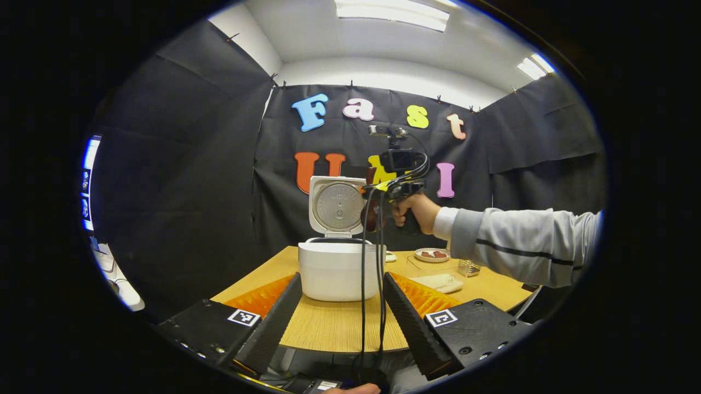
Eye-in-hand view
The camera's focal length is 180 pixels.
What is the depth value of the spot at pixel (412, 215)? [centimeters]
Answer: 39.9 cm, roughly.
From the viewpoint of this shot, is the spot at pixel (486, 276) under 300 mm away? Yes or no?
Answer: no
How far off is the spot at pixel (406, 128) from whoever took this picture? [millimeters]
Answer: It's 1075 mm away.
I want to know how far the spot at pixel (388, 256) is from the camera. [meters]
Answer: The depth is 0.765 m.
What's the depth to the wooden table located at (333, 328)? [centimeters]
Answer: Somewhere near 26.3 cm.
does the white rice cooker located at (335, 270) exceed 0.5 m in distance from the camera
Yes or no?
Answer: no
